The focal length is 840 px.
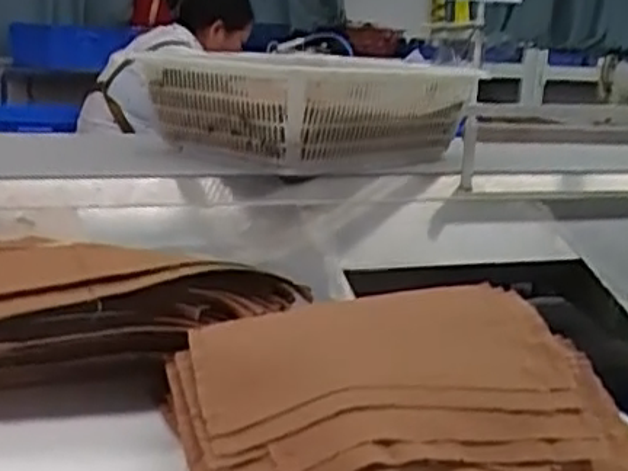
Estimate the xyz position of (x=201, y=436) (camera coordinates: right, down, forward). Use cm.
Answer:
(-6.4, 11.4, 47.5)

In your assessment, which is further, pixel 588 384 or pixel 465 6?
pixel 465 6

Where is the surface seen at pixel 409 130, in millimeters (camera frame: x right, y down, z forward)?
(141, -156, 1252)

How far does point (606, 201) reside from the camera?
123.2cm

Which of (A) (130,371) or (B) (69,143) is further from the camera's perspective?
(B) (69,143)

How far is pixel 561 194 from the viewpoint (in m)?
1.24

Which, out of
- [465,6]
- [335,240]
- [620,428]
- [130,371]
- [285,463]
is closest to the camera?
[285,463]

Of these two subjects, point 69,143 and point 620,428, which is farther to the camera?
point 69,143

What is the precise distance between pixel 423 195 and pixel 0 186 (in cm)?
54.4

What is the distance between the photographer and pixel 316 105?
41.08 inches

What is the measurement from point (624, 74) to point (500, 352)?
7.401ft

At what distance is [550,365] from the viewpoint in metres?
0.53

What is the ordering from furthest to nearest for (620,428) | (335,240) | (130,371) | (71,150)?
1. (71,150)
2. (335,240)
3. (130,371)
4. (620,428)

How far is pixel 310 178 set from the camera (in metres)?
1.08

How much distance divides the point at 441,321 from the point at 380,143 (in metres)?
0.66

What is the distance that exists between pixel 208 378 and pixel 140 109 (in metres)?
1.77

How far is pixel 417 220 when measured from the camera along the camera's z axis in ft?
3.57

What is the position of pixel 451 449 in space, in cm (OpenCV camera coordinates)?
(7.5, 11.8, 46.5)

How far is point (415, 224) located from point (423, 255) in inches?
1.60

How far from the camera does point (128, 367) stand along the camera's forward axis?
0.61 metres

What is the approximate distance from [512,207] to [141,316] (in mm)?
671

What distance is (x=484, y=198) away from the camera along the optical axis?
1156mm

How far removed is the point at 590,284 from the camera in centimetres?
104.1
